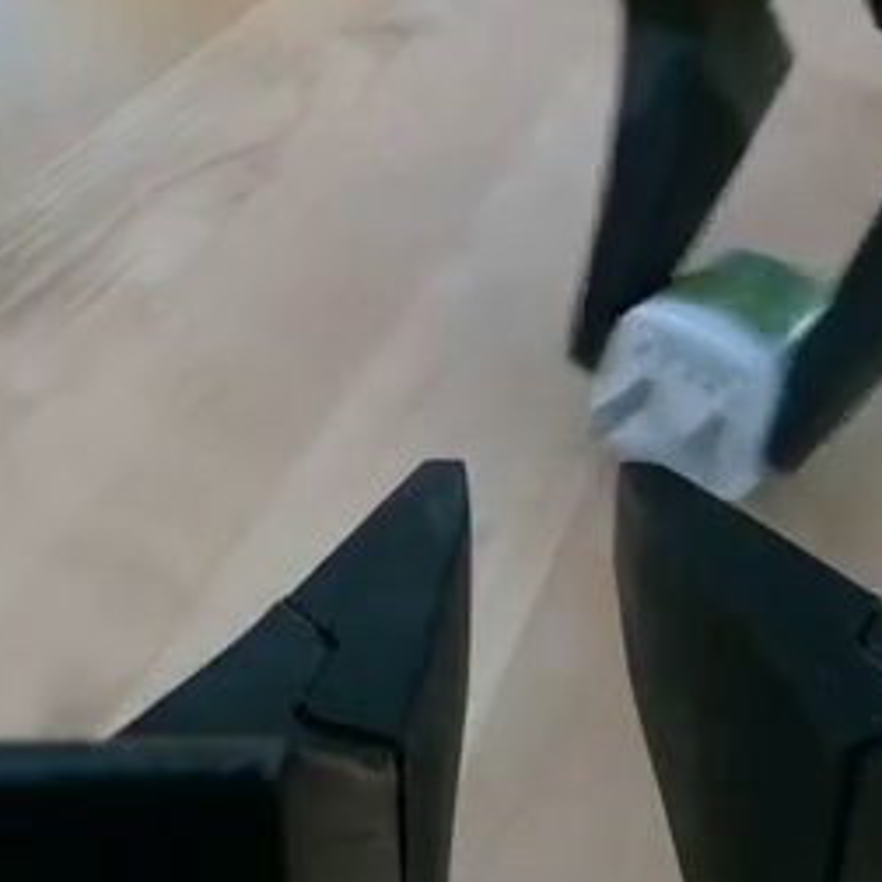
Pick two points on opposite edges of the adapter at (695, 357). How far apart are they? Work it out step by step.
Real size ≈ 2.7 cm
Edge pixels: (612, 327), (783, 390)
Apparent size = √((783 - 612)² + (390 - 327)²) = 182 px
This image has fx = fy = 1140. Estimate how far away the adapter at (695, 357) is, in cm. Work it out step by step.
Depth = focal length × real size / apparent size = 1140 × 2.7 / 182 = 16.9 cm
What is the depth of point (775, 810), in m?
0.069
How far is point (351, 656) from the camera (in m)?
0.068
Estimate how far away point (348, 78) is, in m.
0.296
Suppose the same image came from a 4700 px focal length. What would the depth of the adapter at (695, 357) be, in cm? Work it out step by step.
Depth = focal length × real size / apparent size = 4700 × 2.7 / 182 = 69.7 cm
